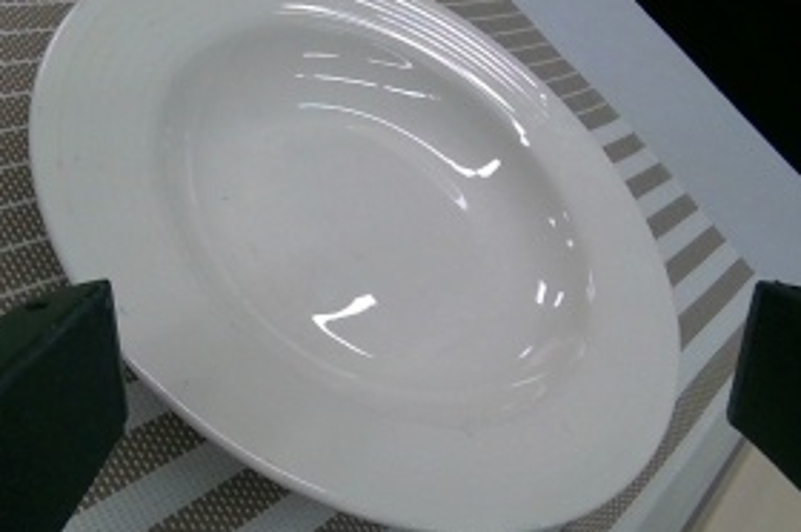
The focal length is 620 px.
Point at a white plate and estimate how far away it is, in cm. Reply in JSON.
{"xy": [341, 198], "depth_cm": 21.9}
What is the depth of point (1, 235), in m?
0.163
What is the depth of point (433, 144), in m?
0.251
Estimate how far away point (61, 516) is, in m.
0.073
